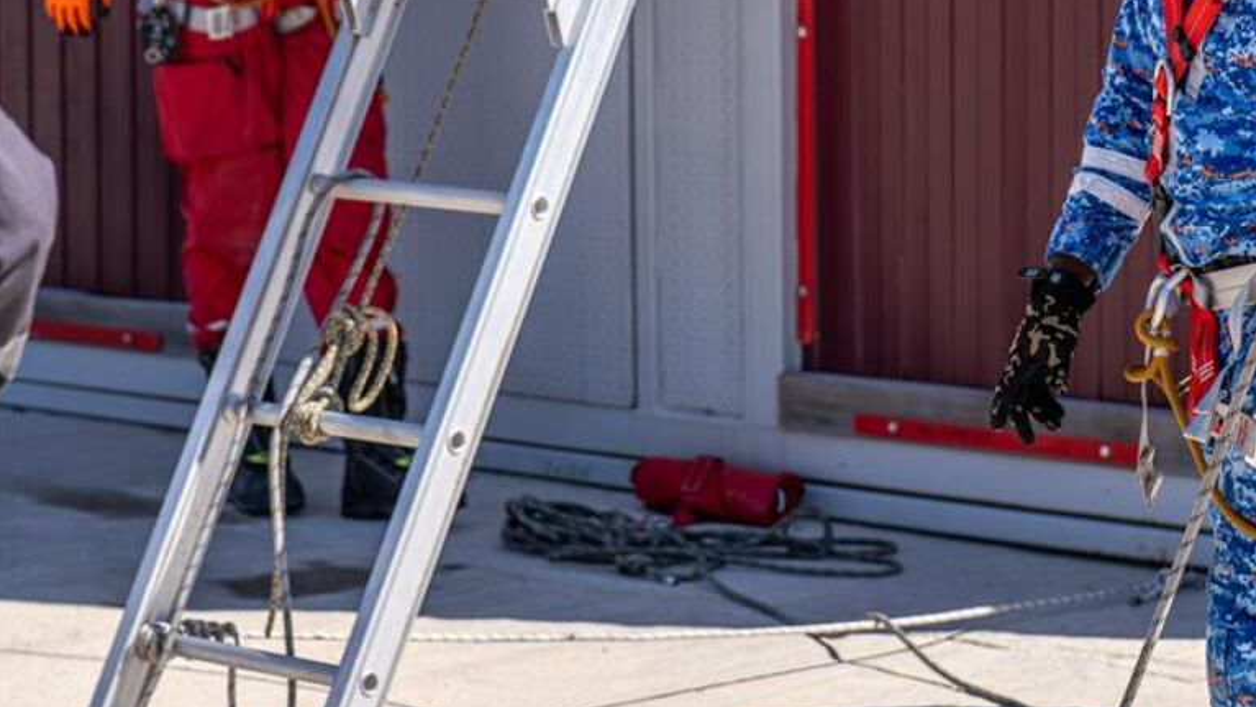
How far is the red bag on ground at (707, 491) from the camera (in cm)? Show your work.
Opposite edges: (630, 484), (803, 493)
Actual span ≈ 37.4 cm
Span in the image = sqrt((803 - 630)^2 + (493 - 484)^2) = 173 px
Focal length ≈ 4030 px
Depth = focal length * actual span / span in the image = 4030 * 37.4 / 173 = 871.2 cm
